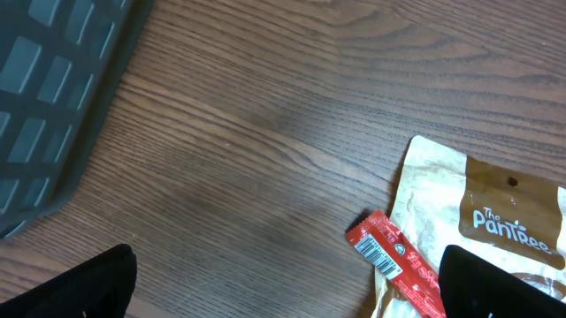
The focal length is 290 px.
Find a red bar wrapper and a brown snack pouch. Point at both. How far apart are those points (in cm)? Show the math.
Red bar wrapper: pixel (376, 238), depth ≈ 20.6 cm
Brown snack pouch: pixel (472, 204), depth ≈ 20.4 cm
Offset across the image ≈ 7.3 cm
Depth offset = 20.6 − 20.4 = 0.2 cm
Total distance = √(offset across the image² + depth offset²) = √(7.3² + 0.2²) = 7.3 cm
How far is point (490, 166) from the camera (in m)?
0.218
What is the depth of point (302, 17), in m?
0.231
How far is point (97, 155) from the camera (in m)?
0.230
